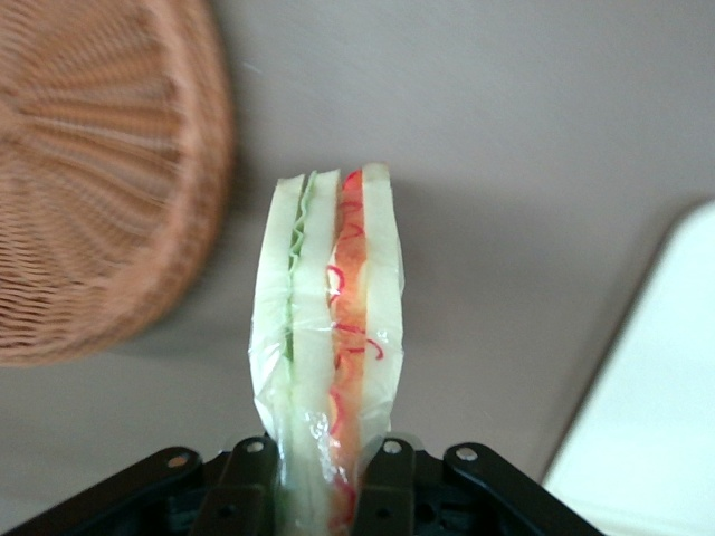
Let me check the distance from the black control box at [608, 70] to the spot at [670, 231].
black control box not visible
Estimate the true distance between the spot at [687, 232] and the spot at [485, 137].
0.135 metres
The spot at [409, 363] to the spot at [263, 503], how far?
0.221 metres
